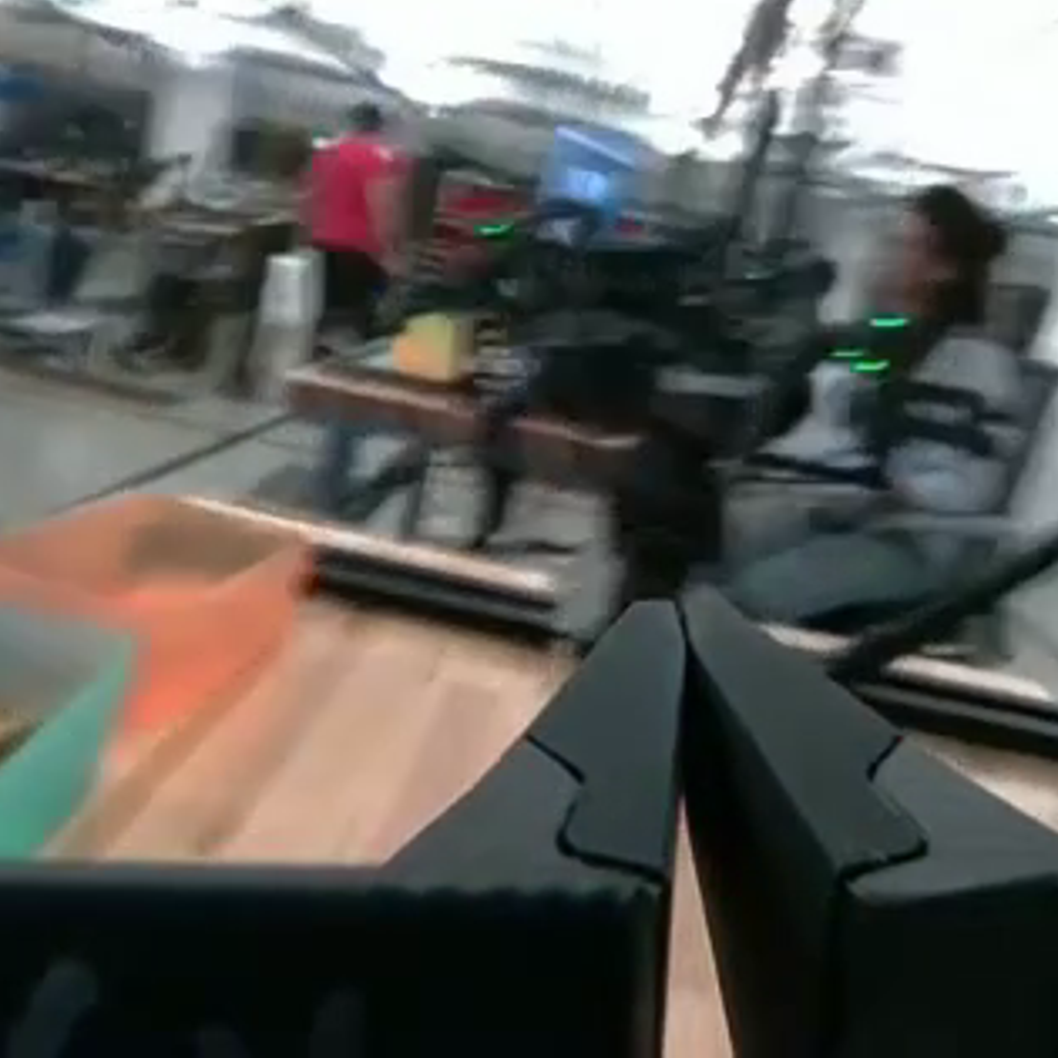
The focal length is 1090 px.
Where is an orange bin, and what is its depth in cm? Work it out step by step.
Location: (146, 565)
Edge pixels: (67, 514), (258, 673)
Size in the image = sqrt((258 - 67)**2 + (673 - 514)**2) = 249 px
Real size ~ 14.7 cm
Distance from the camera = focal length * real size / size in the image = 1090 * 14.7 / 249 = 64.3 cm
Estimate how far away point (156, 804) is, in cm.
48.3
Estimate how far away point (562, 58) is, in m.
4.729
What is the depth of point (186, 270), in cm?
521.0
